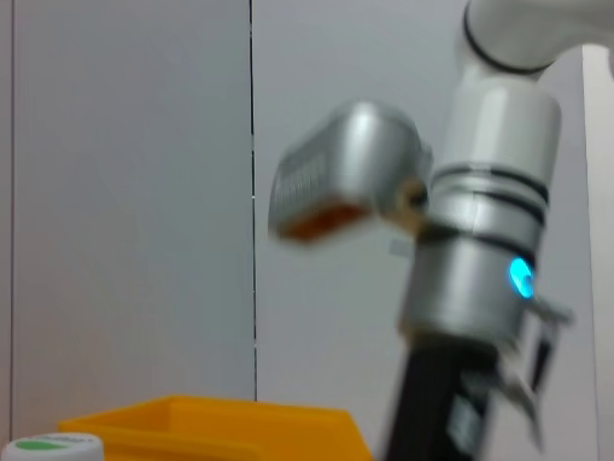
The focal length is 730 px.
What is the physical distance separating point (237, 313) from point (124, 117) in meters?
0.292

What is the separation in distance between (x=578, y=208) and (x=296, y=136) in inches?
13.59

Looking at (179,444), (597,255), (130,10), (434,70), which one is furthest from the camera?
(597,255)

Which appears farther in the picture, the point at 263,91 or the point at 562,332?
the point at 263,91

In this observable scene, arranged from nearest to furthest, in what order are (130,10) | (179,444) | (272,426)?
(179,444) < (272,426) < (130,10)

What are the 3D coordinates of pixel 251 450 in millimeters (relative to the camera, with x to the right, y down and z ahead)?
(-36, 143, 475)

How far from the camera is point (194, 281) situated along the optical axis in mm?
824

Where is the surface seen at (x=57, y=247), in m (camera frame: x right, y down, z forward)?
(-0.219, 0.015, 0.636)

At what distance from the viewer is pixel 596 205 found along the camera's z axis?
1167 mm

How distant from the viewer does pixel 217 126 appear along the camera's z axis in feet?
2.922

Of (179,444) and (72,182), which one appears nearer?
(179,444)

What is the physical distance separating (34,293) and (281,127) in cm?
43.5

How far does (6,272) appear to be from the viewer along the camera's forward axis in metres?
0.585

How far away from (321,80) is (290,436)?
48.7 cm

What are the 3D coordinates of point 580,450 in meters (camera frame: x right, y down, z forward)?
(0.287, 0.232, 0.795)

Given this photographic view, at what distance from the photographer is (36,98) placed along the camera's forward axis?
2.060 ft

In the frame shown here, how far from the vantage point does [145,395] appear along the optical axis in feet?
2.403

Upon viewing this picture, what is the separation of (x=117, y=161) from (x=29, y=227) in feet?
0.441

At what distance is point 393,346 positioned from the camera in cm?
88.0

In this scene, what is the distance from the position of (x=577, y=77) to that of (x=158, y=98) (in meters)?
0.457

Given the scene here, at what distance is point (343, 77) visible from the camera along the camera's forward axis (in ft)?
3.033

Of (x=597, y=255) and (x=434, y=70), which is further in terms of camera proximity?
(x=597, y=255)

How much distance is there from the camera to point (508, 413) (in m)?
0.827
